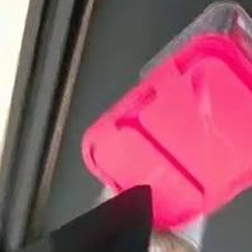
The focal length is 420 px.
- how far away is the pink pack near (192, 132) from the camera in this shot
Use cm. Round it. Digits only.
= 13
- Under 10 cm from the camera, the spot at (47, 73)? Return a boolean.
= False
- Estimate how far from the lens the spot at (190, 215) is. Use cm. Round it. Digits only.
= 14
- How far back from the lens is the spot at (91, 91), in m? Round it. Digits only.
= 0.22
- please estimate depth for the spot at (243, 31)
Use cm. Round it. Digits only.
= 15
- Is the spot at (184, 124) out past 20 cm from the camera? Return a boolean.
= False
